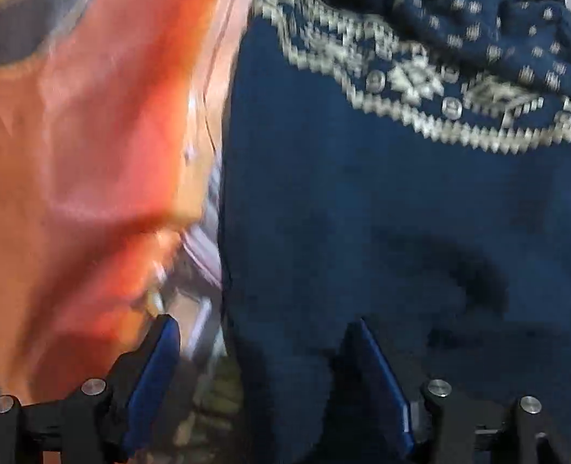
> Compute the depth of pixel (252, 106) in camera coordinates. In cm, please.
Approx. 14.5 cm
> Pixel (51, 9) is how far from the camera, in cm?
Approx. 9.6 cm
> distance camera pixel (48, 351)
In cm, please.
Approx. 10.3 cm
